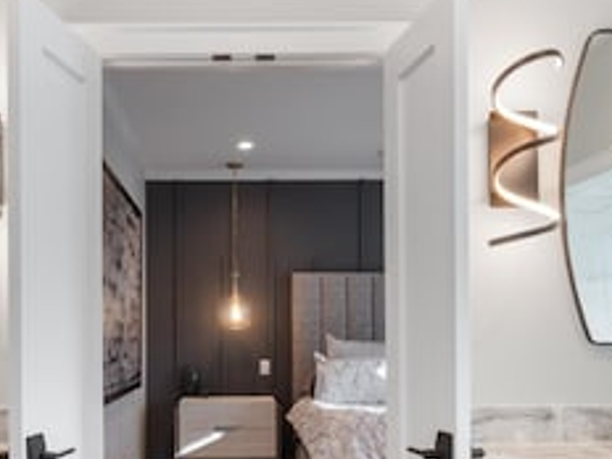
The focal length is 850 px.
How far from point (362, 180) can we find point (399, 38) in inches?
211

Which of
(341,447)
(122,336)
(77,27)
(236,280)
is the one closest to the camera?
(77,27)

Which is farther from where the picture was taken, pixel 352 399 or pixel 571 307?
pixel 352 399

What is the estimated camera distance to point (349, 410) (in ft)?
18.2

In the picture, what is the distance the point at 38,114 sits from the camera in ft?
7.16

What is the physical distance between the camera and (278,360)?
25.2ft

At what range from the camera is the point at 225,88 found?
5.30 m

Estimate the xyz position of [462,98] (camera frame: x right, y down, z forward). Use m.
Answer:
(0.37, -0.31, 2.17)

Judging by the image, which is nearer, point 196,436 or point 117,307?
point 117,307

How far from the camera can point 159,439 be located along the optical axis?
7.50 m

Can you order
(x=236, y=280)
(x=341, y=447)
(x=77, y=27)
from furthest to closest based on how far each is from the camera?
(x=236, y=280)
(x=341, y=447)
(x=77, y=27)

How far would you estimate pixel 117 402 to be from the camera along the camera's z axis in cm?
571

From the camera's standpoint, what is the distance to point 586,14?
2.81m

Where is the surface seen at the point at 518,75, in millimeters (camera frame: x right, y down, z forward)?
(635, -455, 2747)

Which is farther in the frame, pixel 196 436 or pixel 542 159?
pixel 196 436

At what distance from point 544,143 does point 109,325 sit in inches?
139

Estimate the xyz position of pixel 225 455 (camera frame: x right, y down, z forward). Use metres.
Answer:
(-0.69, 1.93, 7.06)

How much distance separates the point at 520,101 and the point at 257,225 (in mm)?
5272

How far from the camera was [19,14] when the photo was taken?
210cm

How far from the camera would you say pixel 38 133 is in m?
2.17

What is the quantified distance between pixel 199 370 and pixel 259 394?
23.3 inches

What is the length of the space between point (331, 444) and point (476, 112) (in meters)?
2.86

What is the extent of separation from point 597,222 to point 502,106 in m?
0.46
